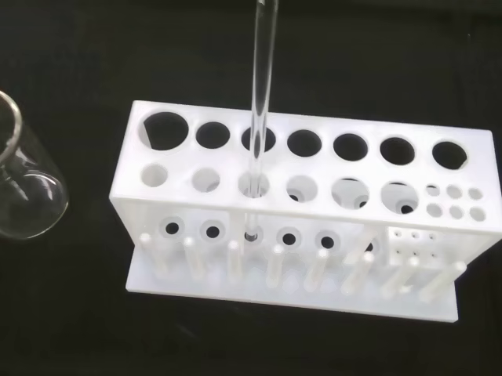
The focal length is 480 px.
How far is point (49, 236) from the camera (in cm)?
35.4
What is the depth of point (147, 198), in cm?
27.4
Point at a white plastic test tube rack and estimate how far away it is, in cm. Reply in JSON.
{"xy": [375, 211], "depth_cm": 27.3}
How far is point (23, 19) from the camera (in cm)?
45.2
